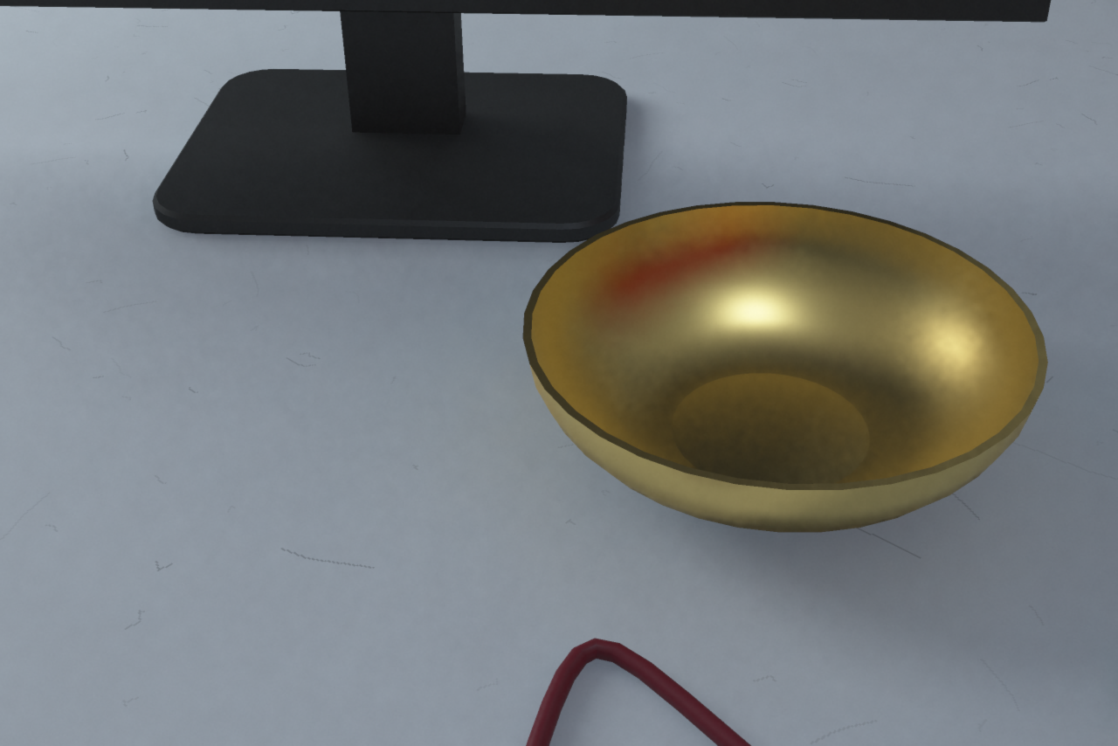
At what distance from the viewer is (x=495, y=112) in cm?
73.8

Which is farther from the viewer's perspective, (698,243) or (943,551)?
(698,243)

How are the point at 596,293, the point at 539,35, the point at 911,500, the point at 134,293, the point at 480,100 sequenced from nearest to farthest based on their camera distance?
1. the point at 911,500
2. the point at 596,293
3. the point at 134,293
4. the point at 480,100
5. the point at 539,35

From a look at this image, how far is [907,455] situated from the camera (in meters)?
0.510

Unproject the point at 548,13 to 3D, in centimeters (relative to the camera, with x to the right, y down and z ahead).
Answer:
(-0.5, -16.9, 66.8)

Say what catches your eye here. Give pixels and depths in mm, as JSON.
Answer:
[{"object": "bowl", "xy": [783, 362], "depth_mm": 560}]

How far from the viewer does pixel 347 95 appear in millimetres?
757

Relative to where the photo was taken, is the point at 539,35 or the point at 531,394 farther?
the point at 539,35

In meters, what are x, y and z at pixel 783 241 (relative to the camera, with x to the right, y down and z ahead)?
(0.091, -0.053, 0.574)

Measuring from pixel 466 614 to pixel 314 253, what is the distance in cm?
24.2

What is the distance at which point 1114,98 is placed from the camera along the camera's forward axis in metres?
0.769

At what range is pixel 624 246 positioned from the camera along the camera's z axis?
1.834ft

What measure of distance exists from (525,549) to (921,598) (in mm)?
130

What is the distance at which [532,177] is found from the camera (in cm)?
67.8

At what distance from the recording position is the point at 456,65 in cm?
69.6

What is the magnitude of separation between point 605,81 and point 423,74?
0.378ft

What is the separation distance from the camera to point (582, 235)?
645mm

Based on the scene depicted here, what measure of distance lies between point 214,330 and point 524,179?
6.70 inches
